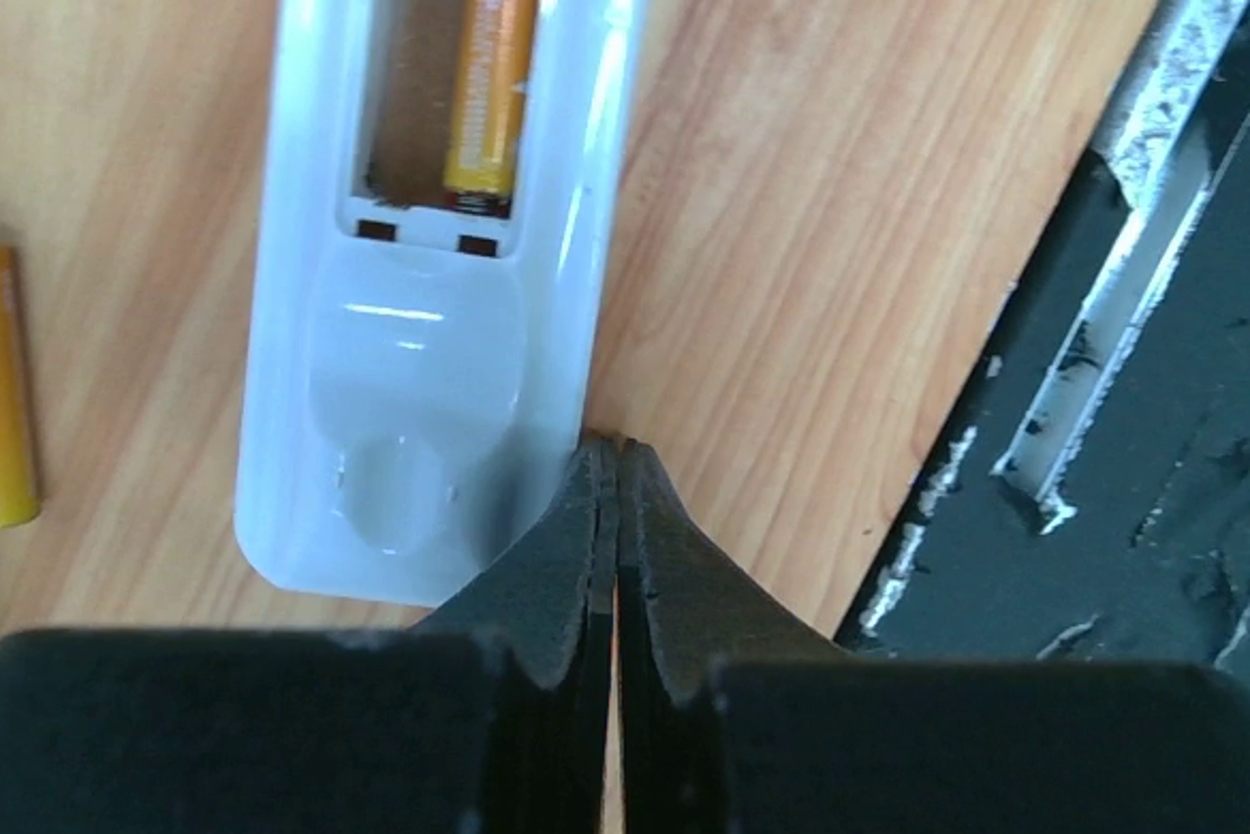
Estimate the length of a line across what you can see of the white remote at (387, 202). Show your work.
Real size ≈ 5.0 cm
Edges: (264, 191), (613, 224)
Size in pixels = √((613 - 264)² + (224 - 191)²) = 351 px
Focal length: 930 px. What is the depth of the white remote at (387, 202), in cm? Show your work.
Depth = focal length × real size / size in pixels = 930 × 5.0 / 351 = 13.2 cm
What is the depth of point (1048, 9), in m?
0.14
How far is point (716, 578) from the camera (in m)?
0.09
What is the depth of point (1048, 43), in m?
0.15
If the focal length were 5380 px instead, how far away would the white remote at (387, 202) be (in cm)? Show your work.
Depth = focal length × real size / size in pixels = 5380 × 5.0 / 351 = 76.6 cm
